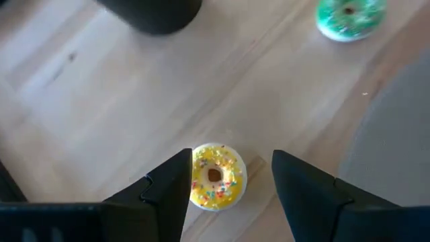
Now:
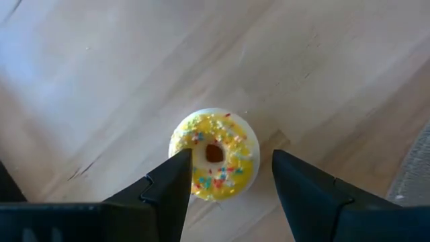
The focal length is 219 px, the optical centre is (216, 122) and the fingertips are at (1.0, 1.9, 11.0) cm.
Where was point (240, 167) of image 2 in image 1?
[234, 181]
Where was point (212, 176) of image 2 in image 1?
[215, 190]
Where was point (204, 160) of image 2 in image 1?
[208, 180]
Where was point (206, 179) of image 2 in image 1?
[211, 192]
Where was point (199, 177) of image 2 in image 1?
[206, 191]
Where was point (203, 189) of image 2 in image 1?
[209, 200]
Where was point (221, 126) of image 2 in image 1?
[219, 154]
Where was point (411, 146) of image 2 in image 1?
[340, 161]
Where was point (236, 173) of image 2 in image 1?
[231, 185]
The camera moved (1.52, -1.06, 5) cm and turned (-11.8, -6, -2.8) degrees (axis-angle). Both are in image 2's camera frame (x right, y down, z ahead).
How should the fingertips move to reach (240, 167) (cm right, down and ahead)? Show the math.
Same point in image 1: (234, 181)
Lens distortion: small
Without the rotation = (234, 181) rotated by (11.8, 6, 2.8) degrees = (255, 136)
Disparity in y = 136 - 167 = -31 px
Pixels from centre = 136 - 122 = 14 px
Depth = (focal length * move down - pixels from centre * move ahead) / disparity = (219 * (-1.06) - 14 * 5) / (-31) = (-232.14 - 70) / (-31) = -302.14 / (-31) = 9.7 cm
Right of the camera = (x - centre x) * depth / focal length = (240 - 216) * 9.7 / 219 = 1.1 cm
Down from the camera = (y - centre y) * depth / focal length = (167 - 122) * 9.7 / 219 = 2.0 cm
From the fingertips = (right, down, depth) - fingertips = (1.1, 2.0, 9.7) - (1.0, 1.9, 11.0) = (0.1, 0.1, -1.3) cm
Between the fingers? yes
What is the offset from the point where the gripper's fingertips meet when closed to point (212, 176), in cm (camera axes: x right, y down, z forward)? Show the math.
Same point in image 1: (215, 190)
Lens distortion: small
Without the rotation = (215, 190) rotated by (11.8, 6, 2.8) degrees = (236, 143)
Disparity in y = 143 - 176 = -33 px
Pixels from centre = 143 - 122 = 21 px
Depth = (focal length * move down - pixels from centre * move ahead) / disparity = (219 * (-1.06) - 21 * 5) / (-33) = (-232.14 - 105) / (-33) = -337.14 / (-33) = 10.2 cm
Right of the camera = (x - centre x) * depth / focal length = (212 - 216) * 10.2 / 219 = -0.2 cm
Down from the camera = (y - centre y) * depth / focal length = (176 - 122) * 10.2 / 219 = 2.5 cm
From the fingertips = (right, down, depth) - fingertips = (-0.2, 2.5, 10.2) - (1.0, 1.9, 11.0) = (-1.2, 0.6, -0.8) cm
Between the fingers? yes
